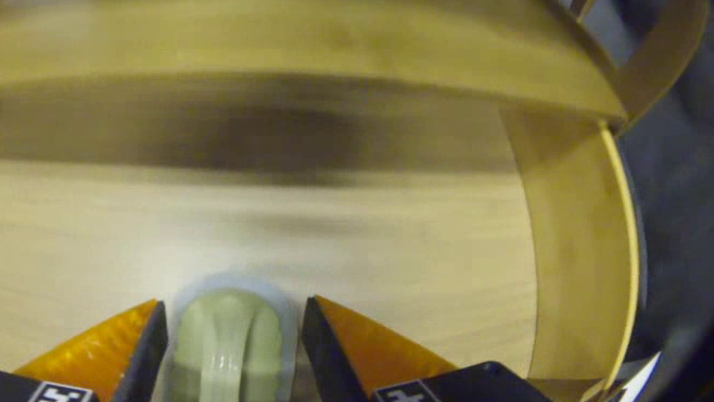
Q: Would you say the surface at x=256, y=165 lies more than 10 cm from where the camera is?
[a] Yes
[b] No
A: [a] Yes
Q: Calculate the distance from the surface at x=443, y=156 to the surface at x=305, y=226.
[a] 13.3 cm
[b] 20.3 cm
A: [a] 13.3 cm
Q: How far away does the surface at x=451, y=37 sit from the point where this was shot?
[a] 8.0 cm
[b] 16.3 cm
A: [b] 16.3 cm
